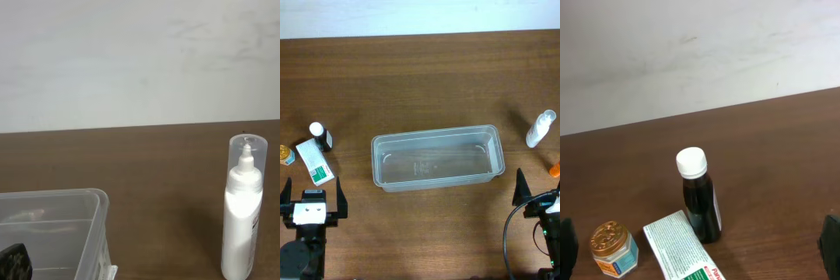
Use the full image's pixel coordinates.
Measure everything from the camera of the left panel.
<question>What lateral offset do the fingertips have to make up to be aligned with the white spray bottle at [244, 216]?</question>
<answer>0.063 metres to the right.</answer>
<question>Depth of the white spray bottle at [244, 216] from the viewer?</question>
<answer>0.223 metres.</answer>
